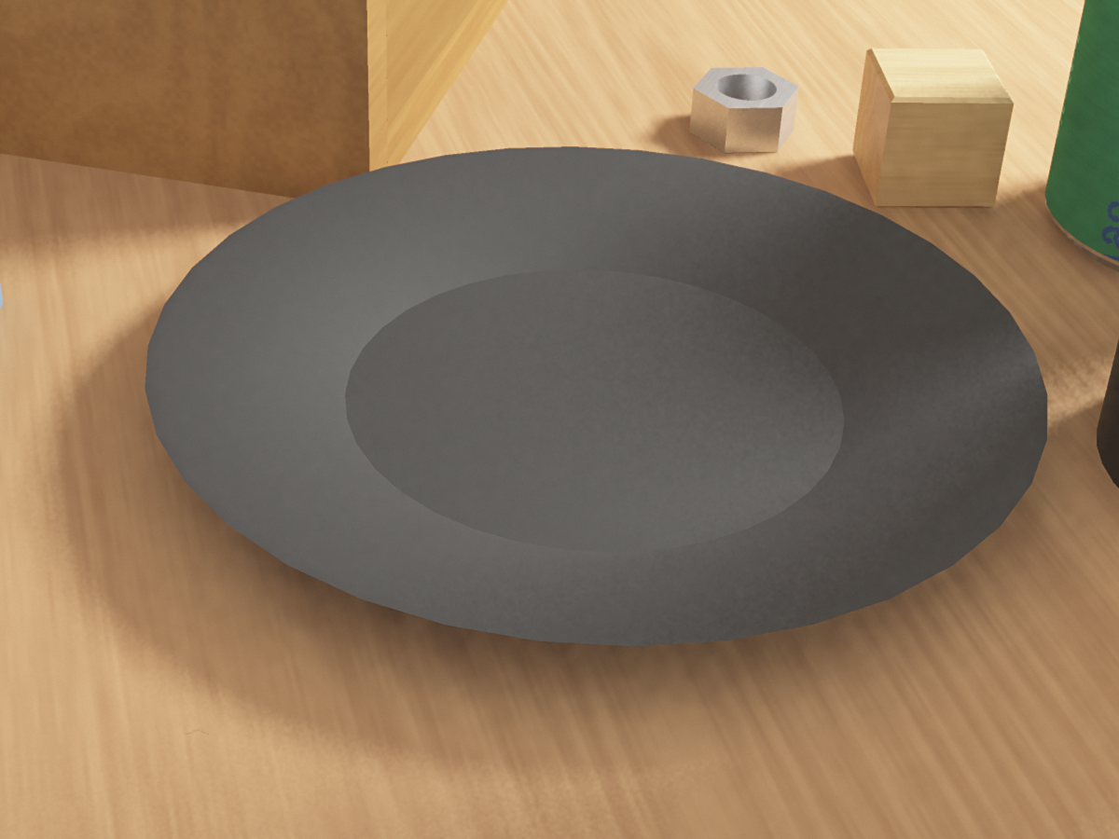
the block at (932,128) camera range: 0.491 m
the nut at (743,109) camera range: 0.519 m
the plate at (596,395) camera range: 0.420 m
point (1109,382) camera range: 0.415 m
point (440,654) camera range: 0.355 m
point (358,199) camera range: 0.466 m
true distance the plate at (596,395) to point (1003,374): 0.087 m
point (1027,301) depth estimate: 0.468 m
